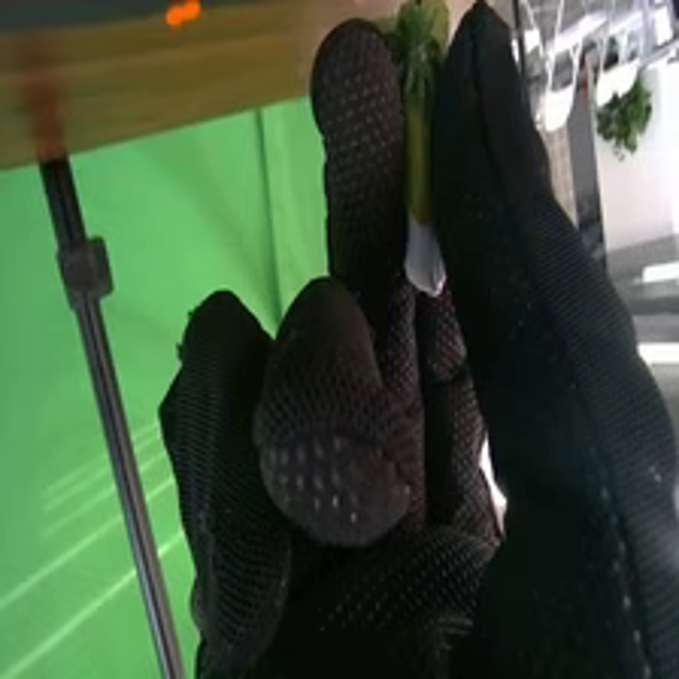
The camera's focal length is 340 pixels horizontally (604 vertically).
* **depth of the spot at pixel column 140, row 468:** 107.1 cm.
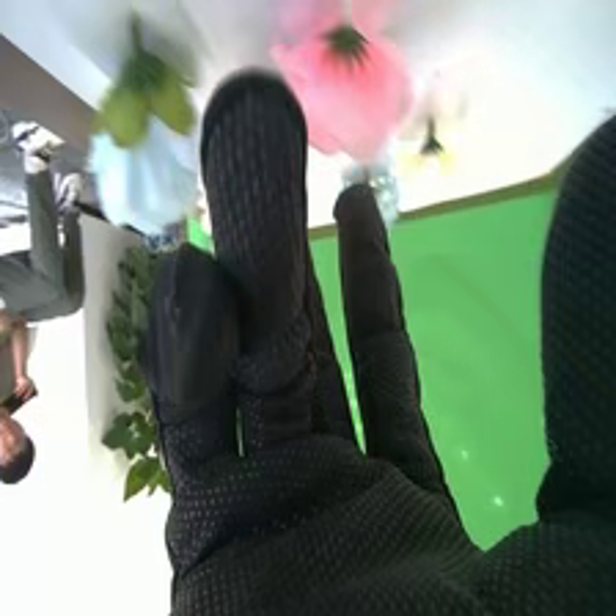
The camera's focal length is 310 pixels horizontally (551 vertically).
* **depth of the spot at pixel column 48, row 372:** 227.1 cm.
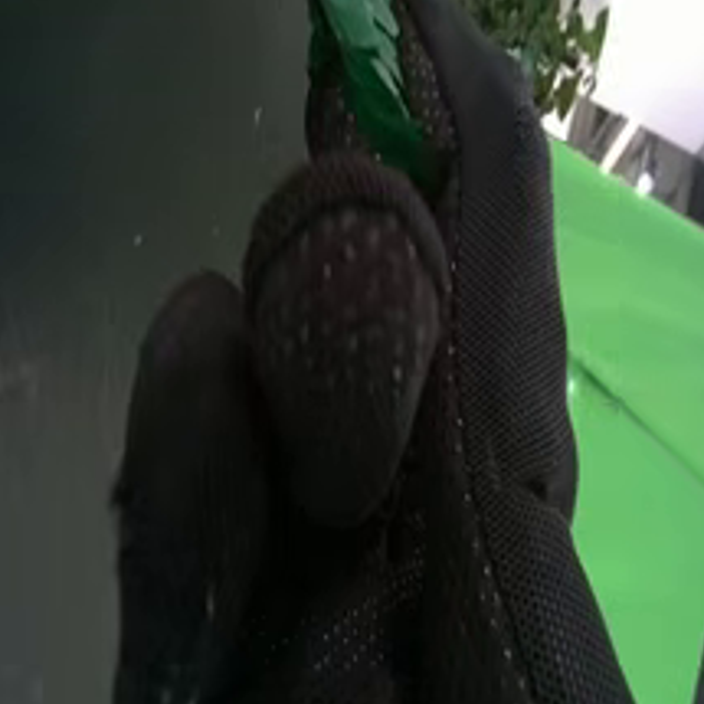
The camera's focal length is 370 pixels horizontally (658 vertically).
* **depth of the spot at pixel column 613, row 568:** 117.1 cm.
